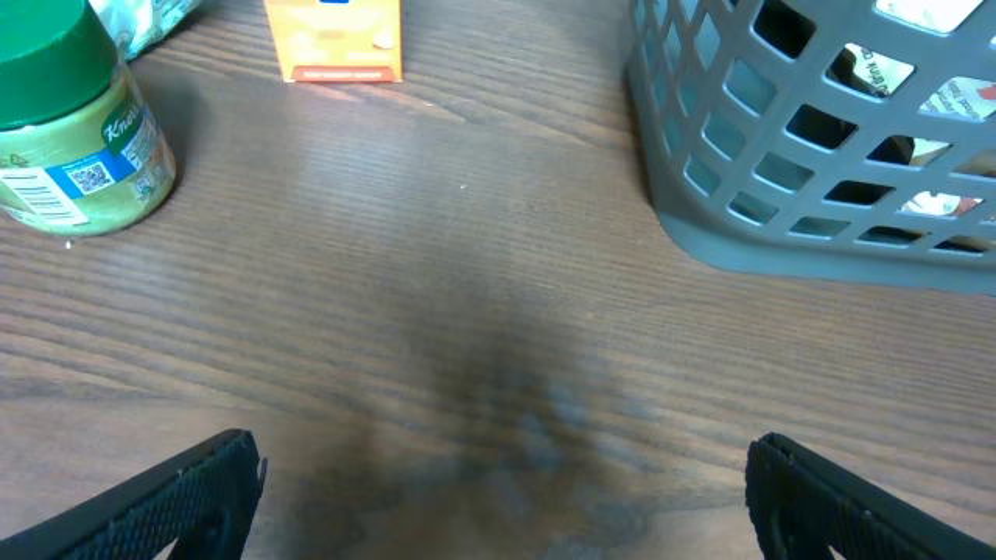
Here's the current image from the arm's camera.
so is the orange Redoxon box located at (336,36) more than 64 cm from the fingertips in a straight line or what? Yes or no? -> No
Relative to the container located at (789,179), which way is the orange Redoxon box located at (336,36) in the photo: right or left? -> Left
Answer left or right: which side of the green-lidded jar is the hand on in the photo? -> Right
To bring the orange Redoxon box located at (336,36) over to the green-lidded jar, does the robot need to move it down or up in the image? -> Down
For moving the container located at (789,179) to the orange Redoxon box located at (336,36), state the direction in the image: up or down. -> Up
